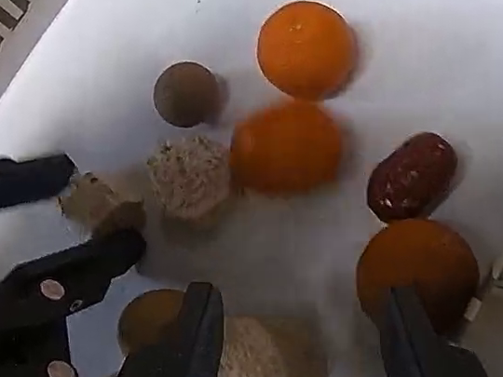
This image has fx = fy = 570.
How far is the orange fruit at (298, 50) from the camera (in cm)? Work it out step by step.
Actual size: about 3.1 cm
Opposite edges: (257, 50), (355, 50)
Apparent size = 355 - 257 = 98 px
Depth = focal length * actual size / apparent size = 570 * 3.1 / 98 = 18.0 cm
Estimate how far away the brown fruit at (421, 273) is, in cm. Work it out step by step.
Actual size: about 3.1 cm
Opposite edges: (358, 263), (478, 283)
Apparent size = sqrt((478 - 358)^2 + (283 - 263)^2) = 122 px
Depth = focal length * actual size / apparent size = 570 * 3.1 / 122 = 14.5 cm
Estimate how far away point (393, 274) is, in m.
0.14
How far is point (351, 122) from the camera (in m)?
0.18
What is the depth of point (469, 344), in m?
0.15
